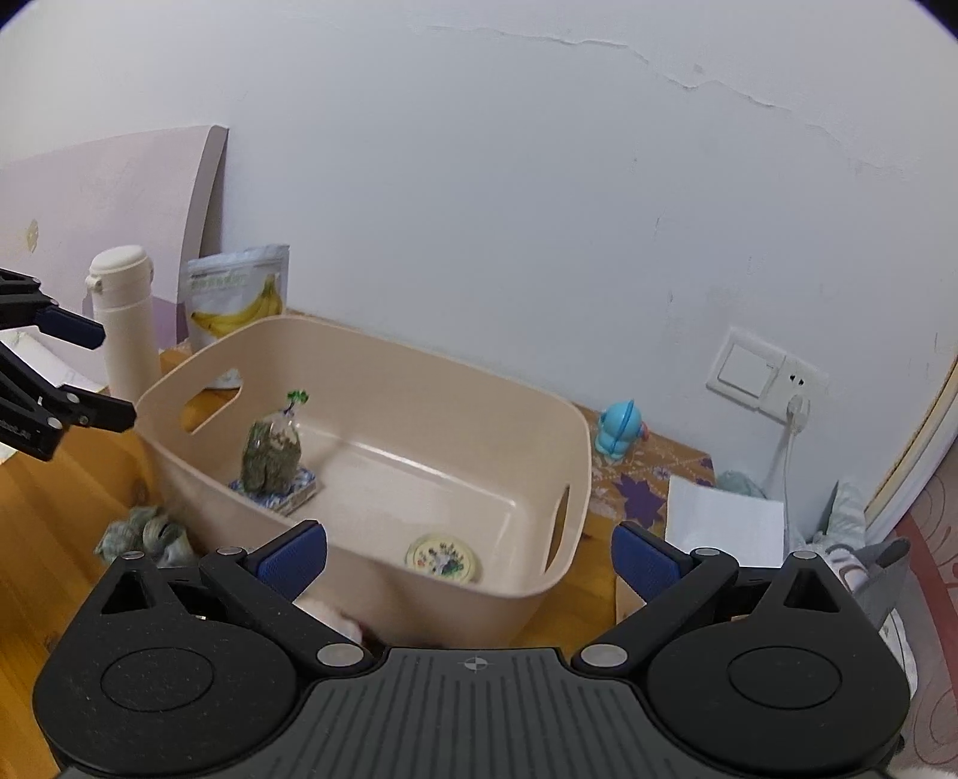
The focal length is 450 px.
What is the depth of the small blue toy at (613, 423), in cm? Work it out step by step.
True size ~ 5.0 cm
Edge pixels: (603, 412), (631, 444)
Size in pixels = sqrt((631 - 603)**2 + (444 - 412)**2) = 43 px
Distance from the camera = focal length * true size / size in pixels = 450 * 5.0 / 43 = 52.3 cm
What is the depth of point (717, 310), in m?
0.486
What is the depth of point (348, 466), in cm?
40.5
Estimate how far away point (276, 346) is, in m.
0.380
